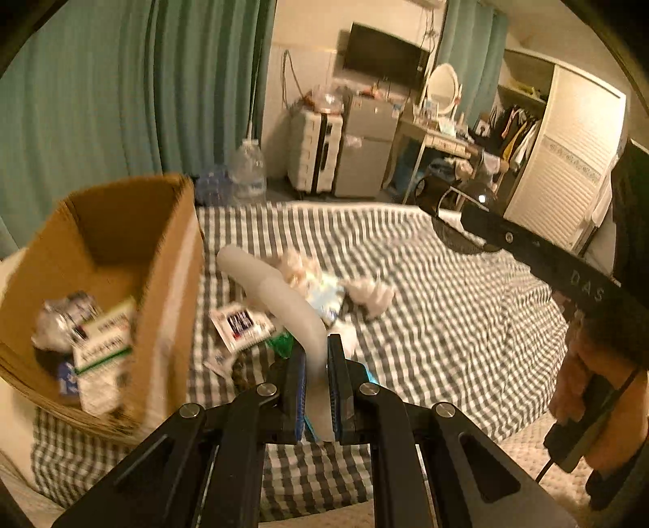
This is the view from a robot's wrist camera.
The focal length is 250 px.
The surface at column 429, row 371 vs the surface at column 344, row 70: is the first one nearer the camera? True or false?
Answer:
True.
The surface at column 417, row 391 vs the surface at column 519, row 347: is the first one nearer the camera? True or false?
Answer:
True.
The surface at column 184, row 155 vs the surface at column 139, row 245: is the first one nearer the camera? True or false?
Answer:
False.
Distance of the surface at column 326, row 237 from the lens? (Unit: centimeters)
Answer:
42.3 cm, roughly.
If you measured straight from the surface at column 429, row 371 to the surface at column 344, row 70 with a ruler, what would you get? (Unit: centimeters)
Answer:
It's about 197.6 cm.
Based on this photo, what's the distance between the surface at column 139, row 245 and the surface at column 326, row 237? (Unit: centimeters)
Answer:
They're about 30.2 cm apart.
